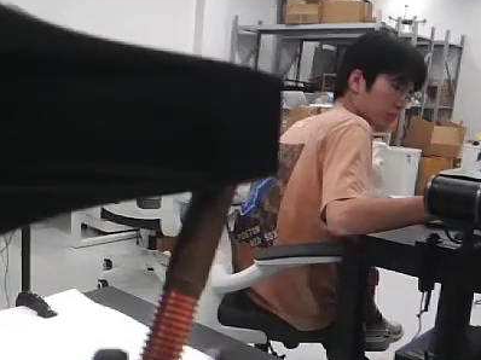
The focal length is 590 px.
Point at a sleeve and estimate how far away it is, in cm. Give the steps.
Pixel: (346, 158)
Edge pixels: (321, 169), (370, 170)
Span in pixels = √((370 - 321)² + (170 - 169)²) = 49 px
True span ≈ 10.9 cm
Depth = focal length · true span / span in pixels = 590 · 10.9 / 49 = 131.2 cm
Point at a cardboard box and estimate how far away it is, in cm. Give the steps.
Pixel: (335, 11)
Edge pixels: (322, 11), (372, 11)
Span in pixels = 372 - 322 = 50 px
True span ≈ 41.4 cm
Depth = focal length · true span / span in pixels = 590 · 41.4 / 50 = 488.5 cm
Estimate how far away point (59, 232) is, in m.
3.79
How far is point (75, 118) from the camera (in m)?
0.12
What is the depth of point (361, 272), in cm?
139.4
